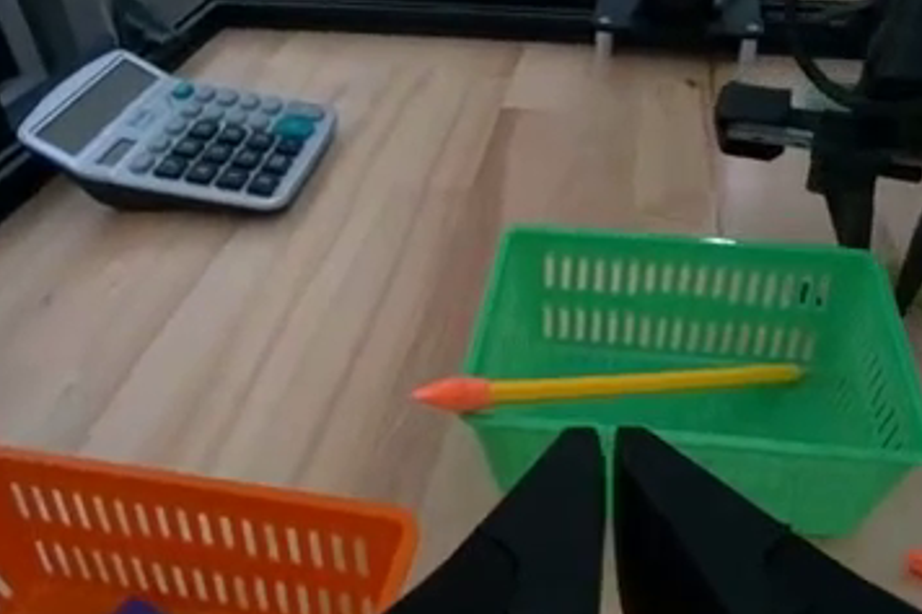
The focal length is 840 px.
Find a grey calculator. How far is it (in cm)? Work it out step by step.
Pixel: (164, 141)
Opposite edges: (38, 106), (303, 178)
Size in the image = sqrt((303 - 38)^2 + (178 - 106)^2) = 275 px
Actual size: about 14.9 cm
Distance from the camera = focal length * actual size / size in the image = 840 * 14.9 / 275 = 45.5 cm
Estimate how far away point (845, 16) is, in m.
0.627
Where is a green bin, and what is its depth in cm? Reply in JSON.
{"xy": [607, 304], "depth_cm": 36.1}
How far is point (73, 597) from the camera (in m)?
0.274
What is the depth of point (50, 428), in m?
0.337
